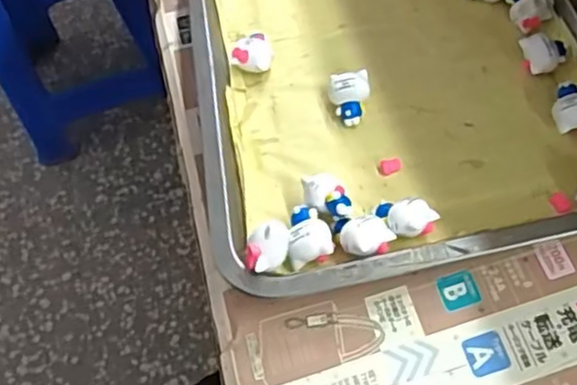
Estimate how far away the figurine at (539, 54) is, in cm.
44.1
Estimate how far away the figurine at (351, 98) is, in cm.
42.7
